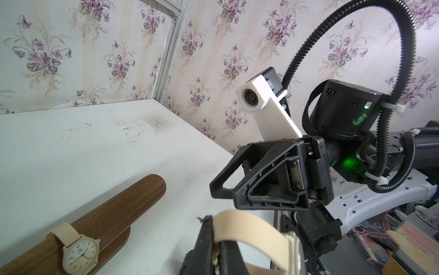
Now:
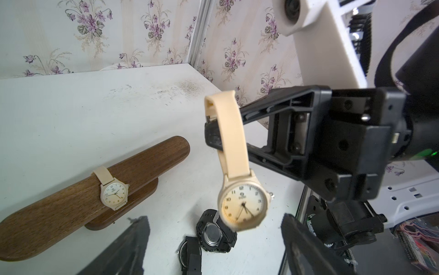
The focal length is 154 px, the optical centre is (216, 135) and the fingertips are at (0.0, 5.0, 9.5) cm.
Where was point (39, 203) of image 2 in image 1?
out of view
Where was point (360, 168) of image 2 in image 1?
[322, 184]
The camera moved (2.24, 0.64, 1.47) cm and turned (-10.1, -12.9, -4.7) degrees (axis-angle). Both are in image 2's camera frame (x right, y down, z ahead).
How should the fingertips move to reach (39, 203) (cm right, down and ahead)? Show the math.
Match in image 1: out of view, so can't triangulate
Depth by eye: about 17.7 cm
Right of the camera: about -20.5 cm
Down from the camera: about 7.3 cm
Offset = (right, down, depth) - fingertips = (-20.5, 7.3, 17.7) - (0.0, 5.0, 9.5) = (-20.5, 2.3, 8.2) cm
Is that point where the fingertips would close? no
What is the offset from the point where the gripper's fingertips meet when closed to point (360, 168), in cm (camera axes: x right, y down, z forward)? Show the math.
Match in image 1: (322, 184)
Lens distortion: small, but non-square pixels can throw off triangulation
Depth by eye: about 9.1 cm
Right of the camera: about 8.5 cm
Down from the camera: about 1.8 cm
Offset = (right, down, depth) - fingertips = (8.5, 1.8, 9.1) - (0.0, 5.0, 9.5) = (8.5, -3.2, -0.4) cm
Is that point where the fingertips would close? no
